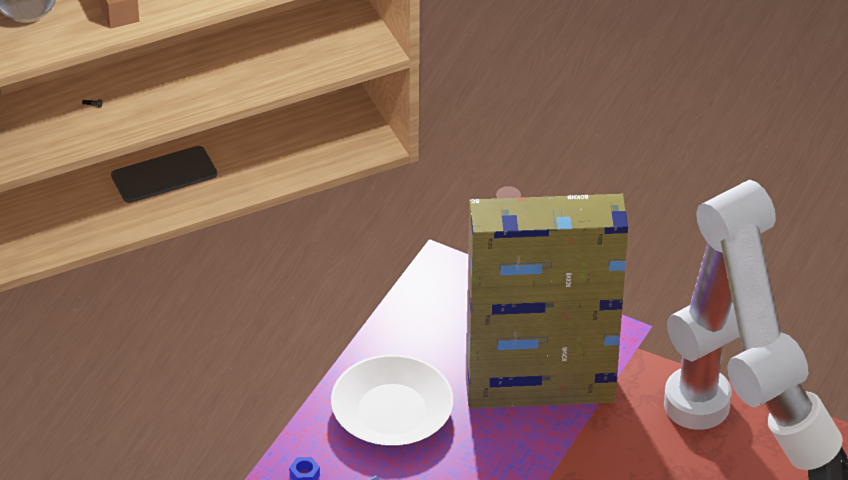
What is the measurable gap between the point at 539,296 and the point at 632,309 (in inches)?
44.13

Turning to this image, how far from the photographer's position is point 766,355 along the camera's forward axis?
3617mm

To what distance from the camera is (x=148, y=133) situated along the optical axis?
16.090 ft

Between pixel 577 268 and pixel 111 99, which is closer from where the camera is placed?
pixel 577 268

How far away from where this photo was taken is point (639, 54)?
537.1 centimetres

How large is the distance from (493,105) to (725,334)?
4.822 feet

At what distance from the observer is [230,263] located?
5.022 meters

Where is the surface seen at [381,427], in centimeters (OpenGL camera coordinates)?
(-5.2, -22.9, -395.8)

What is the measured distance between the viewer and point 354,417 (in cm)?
396.4

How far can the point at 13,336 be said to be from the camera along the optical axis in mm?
4909

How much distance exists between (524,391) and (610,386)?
10.6 centimetres

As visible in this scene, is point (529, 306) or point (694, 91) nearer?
point (529, 306)

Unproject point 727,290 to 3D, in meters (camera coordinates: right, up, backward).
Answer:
(0.355, -0.059, -3.795)

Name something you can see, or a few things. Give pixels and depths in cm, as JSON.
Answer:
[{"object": "nut", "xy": [304, 465], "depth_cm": 390.9}]

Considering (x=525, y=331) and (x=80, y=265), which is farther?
(x=80, y=265)

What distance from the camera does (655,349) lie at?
4.899 m

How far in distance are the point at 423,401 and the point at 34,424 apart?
0.983 m

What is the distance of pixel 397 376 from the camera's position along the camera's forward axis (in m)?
4.012
